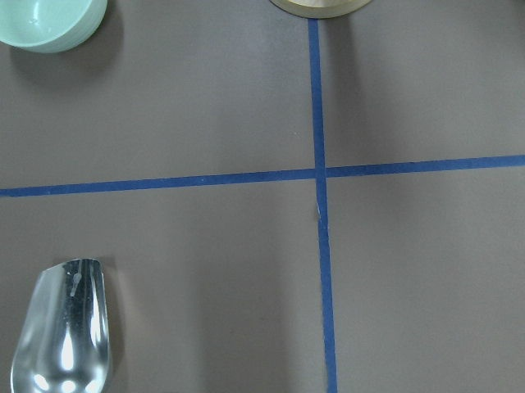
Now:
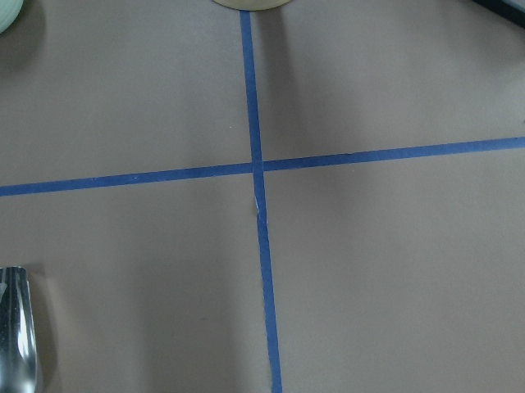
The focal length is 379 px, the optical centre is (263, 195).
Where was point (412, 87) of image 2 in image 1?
[483, 96]
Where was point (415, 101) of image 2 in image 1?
[486, 110]
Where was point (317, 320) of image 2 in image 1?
[376, 328]
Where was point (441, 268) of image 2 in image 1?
[508, 283]
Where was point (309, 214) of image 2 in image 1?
[371, 222]
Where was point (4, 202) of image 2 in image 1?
[81, 198]
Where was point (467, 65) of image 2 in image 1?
out of view
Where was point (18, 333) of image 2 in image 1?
[91, 321]
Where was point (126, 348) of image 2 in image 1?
[189, 341]
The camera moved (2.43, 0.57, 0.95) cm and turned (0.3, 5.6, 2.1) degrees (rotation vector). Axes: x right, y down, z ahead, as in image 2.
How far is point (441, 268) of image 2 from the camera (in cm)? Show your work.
In image 1: (508, 283)
Lens distortion: small
With the camera's turn undone = (508, 283) rotated by (-0.3, -5.6, -2.1) degrees = (462, 272)
Disparity in x = 462 - 441 = 21 px
Pixels from centre = 462 - 263 = 199 px
Depth = (focal length * move right - pixels from centre * move ahead) / disparity = (379 * 2.43 - 199 * 0.95) / 21 = (920.97 - 189.05) / 21 = 731.92 / 21 = 34.9 cm
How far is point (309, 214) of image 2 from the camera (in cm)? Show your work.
In image 1: (371, 222)
Lens distortion: small
With the camera's turn undone = (371, 222) rotated by (-0.3, -5.6, -2.1) degrees = (333, 220)
Disparity in x = 333 - 309 = 24 px
Pixels from centre = 333 - 263 = 70 px
Depth = (focal length * move right - pixels from centre * move ahead) / disparity = (379 * 2.43 - 70 * 0.95) / 24 = (920.97 - 66.5) / 24 = 854.47 / 24 = 35.6 cm
